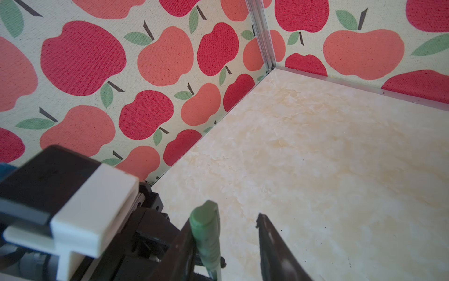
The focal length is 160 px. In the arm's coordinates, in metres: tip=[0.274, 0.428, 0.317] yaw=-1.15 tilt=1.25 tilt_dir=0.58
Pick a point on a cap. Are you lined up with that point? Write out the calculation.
Cap: at (205, 226)
Spot straight below the gripper: (225, 223)
Error right in the image ≈ 0.002 m
Error up in the image ≈ -0.008 m
Image right, in the arm's axes = (cos(yaw), sin(yaw)) = (cos(-1.15), sin(-1.15)) = (0.408, -0.913)
Image up, in the arm's axes = (-sin(yaw), cos(yaw)) = (0.913, 0.408)
Move = error right * image right + error up * image up = 0.002 * (0.408, -0.913) + (-0.008) * (0.913, 0.408) = (-0.006, -0.005) m
New position = tip + move = (0.274, 0.428) + (-0.006, -0.005) = (0.268, 0.423) m
Length of the move = sqrt((-0.006)^2 + (-0.005)^2) = 0.008 m
Lined up (within 0.02 m)? 0.008 < 0.02, so yes
